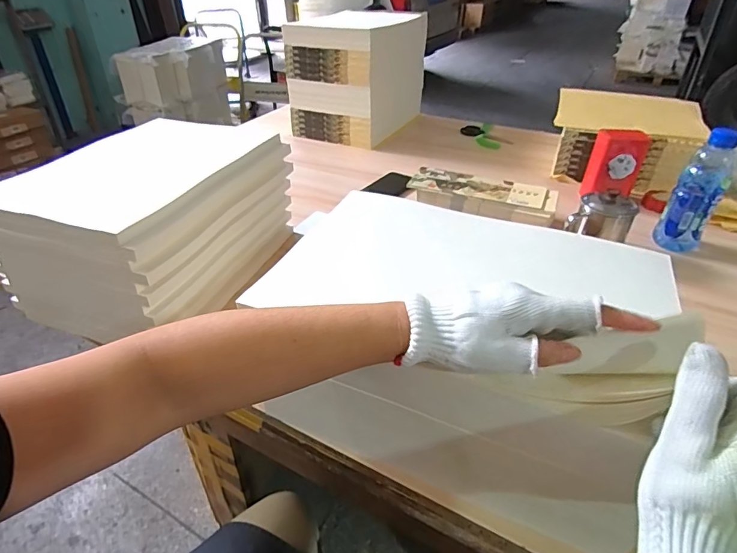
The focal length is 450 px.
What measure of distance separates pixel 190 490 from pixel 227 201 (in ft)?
3.302

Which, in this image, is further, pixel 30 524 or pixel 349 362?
pixel 30 524

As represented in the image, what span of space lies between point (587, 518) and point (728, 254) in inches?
26.92

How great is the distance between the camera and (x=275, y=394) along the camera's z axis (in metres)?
0.357

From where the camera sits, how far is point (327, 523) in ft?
4.018

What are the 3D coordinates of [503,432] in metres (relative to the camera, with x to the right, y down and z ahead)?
(0.109, 0.127, 0.368)

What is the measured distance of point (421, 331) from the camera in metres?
0.328

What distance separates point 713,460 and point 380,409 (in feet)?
0.816

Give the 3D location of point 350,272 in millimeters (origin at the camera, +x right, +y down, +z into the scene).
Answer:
(-24, -5, 561)

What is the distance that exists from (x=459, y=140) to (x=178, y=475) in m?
1.267

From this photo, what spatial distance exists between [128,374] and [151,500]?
1.178m

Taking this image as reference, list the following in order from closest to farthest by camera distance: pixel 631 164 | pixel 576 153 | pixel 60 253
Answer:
1. pixel 60 253
2. pixel 631 164
3. pixel 576 153

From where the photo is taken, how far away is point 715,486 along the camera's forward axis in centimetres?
24.9

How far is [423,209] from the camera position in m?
0.578

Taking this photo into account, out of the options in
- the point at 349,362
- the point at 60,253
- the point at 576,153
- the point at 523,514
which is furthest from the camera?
the point at 576,153

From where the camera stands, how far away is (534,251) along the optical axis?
0.536 m

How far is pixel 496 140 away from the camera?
1.258 m

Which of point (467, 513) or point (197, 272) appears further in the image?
point (197, 272)

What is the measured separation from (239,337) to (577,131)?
950mm

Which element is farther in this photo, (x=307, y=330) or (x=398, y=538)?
(x=398, y=538)

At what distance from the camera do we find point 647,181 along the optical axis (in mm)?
997

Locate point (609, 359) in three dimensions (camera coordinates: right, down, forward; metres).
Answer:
(0.171, 0.059, 0.328)

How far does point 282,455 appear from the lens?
0.706 metres
